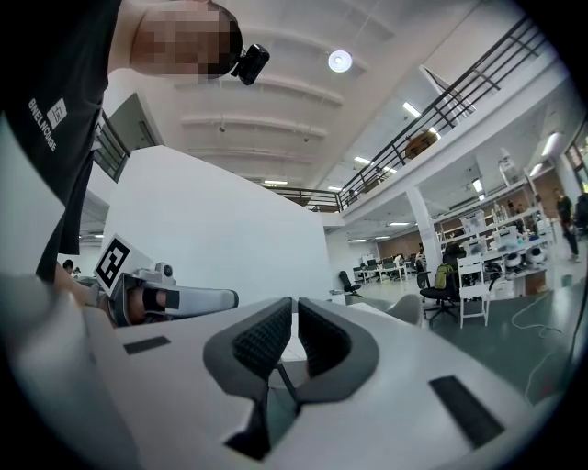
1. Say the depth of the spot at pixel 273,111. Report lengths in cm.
365.2
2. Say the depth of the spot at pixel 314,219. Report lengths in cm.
236.2
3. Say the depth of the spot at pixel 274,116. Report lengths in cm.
381.4
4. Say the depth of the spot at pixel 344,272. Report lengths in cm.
493.5
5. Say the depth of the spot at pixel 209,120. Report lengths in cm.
322.7
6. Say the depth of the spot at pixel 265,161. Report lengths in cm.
561.9
